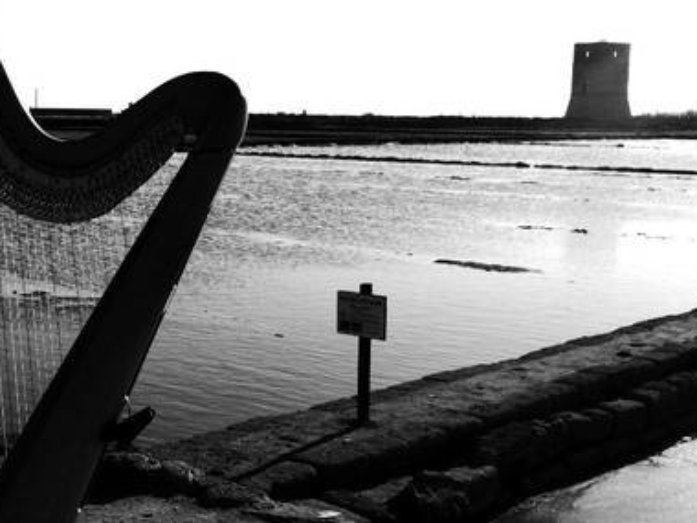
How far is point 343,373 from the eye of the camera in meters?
9.40

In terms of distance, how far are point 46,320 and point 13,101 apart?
8300 mm

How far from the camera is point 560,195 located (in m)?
31.8

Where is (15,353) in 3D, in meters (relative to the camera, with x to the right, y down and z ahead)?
(-2.70, 0.75, 8.65)

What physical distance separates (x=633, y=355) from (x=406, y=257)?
26.0 feet

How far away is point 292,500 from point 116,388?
2.86 m

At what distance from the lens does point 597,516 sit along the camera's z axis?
6801mm

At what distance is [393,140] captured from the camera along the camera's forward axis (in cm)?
7810

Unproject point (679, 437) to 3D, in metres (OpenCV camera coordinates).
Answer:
(2.45, 1.33, 8.76)

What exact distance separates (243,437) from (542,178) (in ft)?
112

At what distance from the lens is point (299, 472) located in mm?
5676

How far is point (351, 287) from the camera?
13912mm

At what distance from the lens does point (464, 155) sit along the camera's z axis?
59.9 m

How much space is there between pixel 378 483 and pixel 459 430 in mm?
924

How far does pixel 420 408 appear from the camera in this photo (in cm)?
729

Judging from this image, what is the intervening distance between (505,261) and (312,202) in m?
10.2

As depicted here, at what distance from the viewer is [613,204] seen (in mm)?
29009

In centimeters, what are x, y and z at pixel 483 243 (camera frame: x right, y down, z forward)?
(227, -32, 1962)
